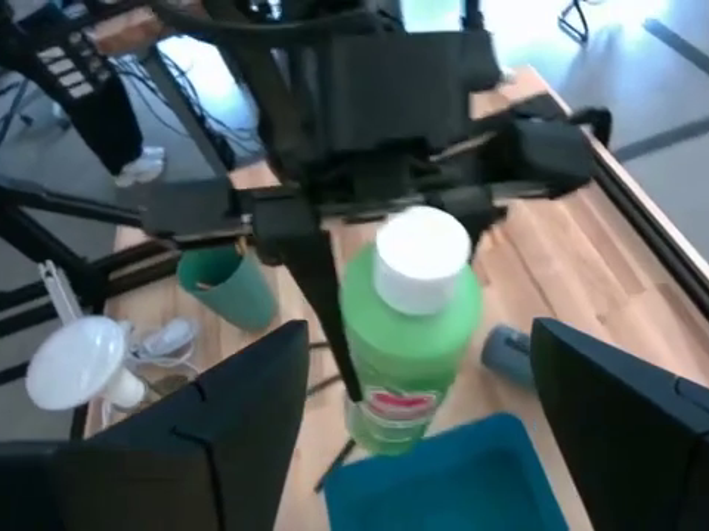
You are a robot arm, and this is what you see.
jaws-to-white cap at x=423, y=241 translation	Left: 0.0 centimetres, up: 1.3 centimetres, forward: 3.3 centimetres
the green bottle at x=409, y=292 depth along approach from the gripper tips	2.8 centimetres
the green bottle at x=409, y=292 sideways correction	Left: 0.4 centimetres
